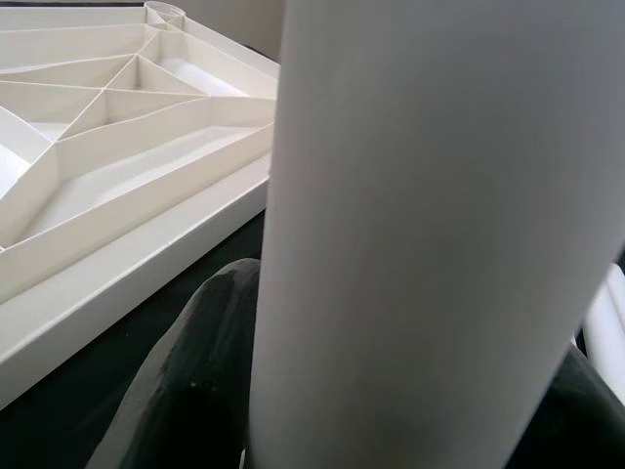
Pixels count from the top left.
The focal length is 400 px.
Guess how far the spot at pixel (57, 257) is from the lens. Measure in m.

Around 0.170 meters

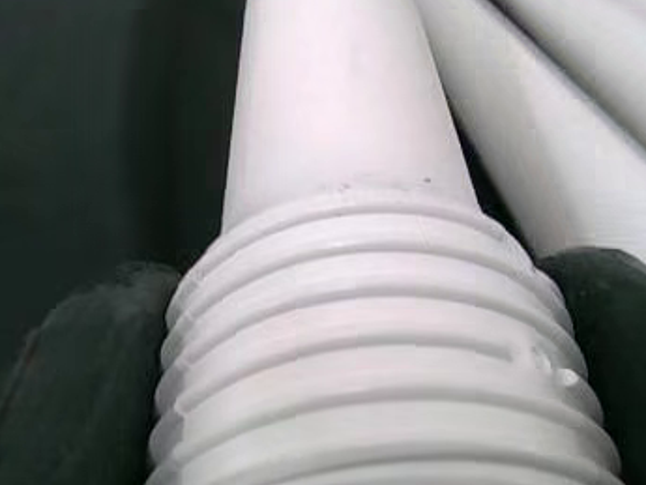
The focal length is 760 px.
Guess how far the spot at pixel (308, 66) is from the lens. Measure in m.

Around 0.108 meters

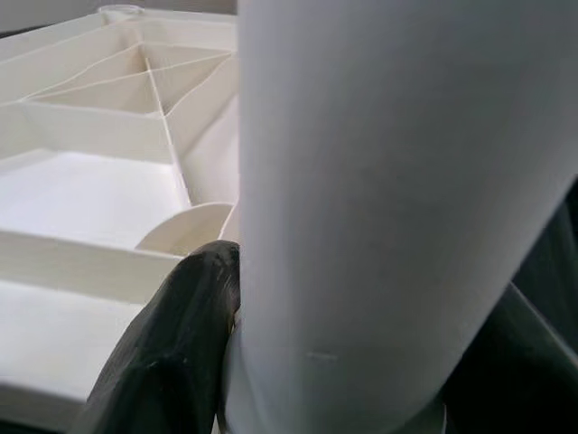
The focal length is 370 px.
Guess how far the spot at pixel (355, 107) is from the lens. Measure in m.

Around 0.045 meters

